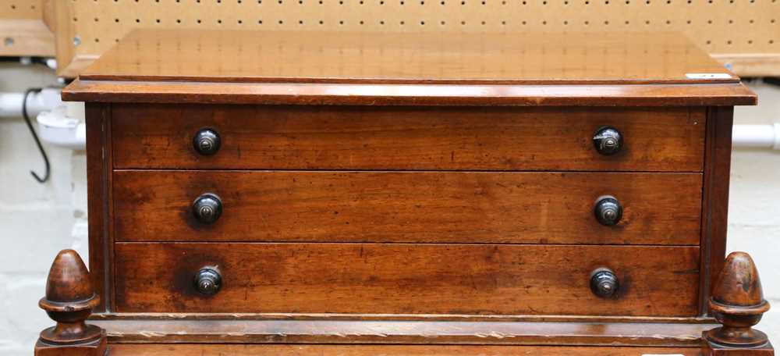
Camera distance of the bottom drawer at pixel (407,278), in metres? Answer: Approx. 1.388 m.
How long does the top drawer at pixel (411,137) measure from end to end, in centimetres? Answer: Approx. 51.7 cm.
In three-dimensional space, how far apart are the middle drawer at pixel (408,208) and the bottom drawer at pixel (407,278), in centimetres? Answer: Approx. 6.5 cm.
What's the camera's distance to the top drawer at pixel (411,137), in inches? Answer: Approx. 53.4 in.
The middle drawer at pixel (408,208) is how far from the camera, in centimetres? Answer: Approx. 137.3 cm.
